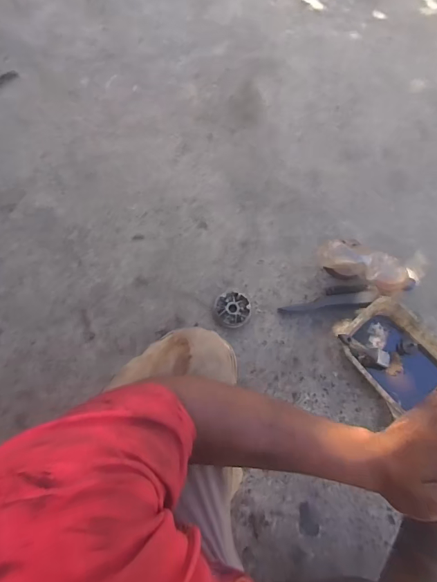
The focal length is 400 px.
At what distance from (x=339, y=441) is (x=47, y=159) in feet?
3.289

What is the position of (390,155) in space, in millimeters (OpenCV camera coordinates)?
(469, -371, 1087)

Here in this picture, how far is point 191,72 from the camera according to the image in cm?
125.1

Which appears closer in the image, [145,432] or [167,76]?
[145,432]

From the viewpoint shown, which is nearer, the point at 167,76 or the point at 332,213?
the point at 332,213

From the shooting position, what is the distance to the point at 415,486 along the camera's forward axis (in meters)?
0.326

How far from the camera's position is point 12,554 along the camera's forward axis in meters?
0.161

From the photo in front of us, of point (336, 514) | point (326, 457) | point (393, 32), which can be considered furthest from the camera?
point (393, 32)

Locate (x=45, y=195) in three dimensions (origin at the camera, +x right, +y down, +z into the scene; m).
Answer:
(-0.440, -0.243, 1.017)

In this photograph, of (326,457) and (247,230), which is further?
(247,230)

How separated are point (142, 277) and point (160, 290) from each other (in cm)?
5.6

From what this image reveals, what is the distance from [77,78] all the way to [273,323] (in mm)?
894

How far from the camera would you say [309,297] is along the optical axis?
925 mm

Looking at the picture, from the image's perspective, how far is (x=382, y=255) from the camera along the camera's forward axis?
924mm

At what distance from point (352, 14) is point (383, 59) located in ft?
0.668

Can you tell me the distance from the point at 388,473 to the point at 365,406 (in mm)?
552

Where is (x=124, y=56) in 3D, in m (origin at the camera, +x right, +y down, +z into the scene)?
(-0.278, -0.697, 1.184)

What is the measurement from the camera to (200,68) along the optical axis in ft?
4.124

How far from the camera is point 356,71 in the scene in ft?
4.069

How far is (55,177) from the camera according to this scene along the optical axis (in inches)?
40.39

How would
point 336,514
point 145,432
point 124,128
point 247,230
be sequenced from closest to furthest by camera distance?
point 145,432, point 336,514, point 247,230, point 124,128

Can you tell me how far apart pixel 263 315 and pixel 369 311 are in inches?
9.39

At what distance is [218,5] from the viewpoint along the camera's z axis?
133.2 cm
